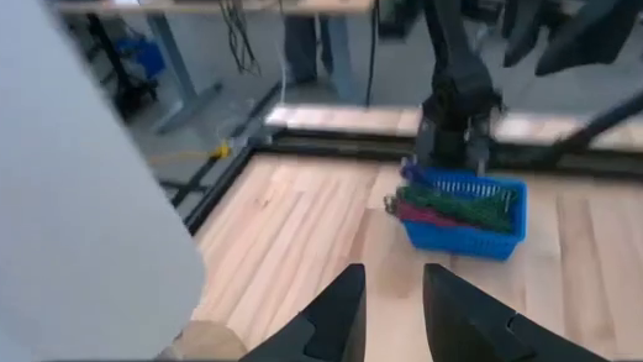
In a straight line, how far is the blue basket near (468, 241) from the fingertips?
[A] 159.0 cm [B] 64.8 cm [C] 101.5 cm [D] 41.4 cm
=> [D]
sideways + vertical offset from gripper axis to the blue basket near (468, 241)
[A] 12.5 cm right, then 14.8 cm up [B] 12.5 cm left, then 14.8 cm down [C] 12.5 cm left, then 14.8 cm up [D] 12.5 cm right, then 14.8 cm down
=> [D]
